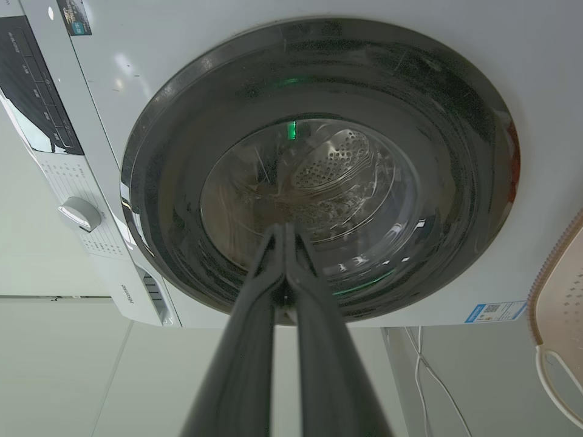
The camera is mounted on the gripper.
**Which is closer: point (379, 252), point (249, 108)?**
Point (249, 108)

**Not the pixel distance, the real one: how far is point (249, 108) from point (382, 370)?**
Approx. 1440 mm

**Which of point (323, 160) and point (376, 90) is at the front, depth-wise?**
Point (376, 90)

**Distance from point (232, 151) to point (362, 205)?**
Approx. 217 mm

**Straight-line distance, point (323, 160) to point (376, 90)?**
Approx. 143 mm

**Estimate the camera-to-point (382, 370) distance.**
Approx. 1400 mm

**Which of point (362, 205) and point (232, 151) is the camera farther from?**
Point (362, 205)

